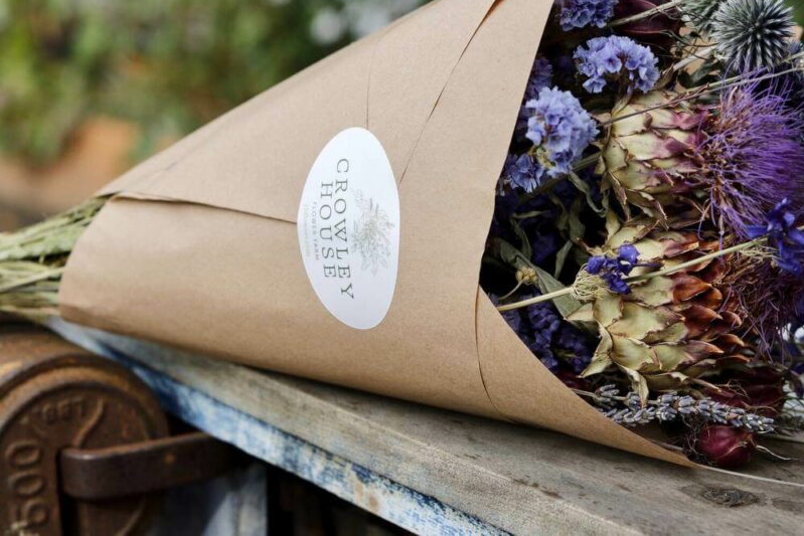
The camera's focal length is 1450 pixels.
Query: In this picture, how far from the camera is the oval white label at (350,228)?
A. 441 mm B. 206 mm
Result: A
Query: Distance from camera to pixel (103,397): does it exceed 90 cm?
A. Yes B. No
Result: B
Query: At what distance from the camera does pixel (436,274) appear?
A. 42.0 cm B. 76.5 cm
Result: A
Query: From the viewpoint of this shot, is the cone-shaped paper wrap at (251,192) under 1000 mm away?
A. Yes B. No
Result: A
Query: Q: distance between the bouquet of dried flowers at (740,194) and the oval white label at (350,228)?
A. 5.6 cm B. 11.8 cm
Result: B
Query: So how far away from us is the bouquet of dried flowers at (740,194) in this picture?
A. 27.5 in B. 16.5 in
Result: B
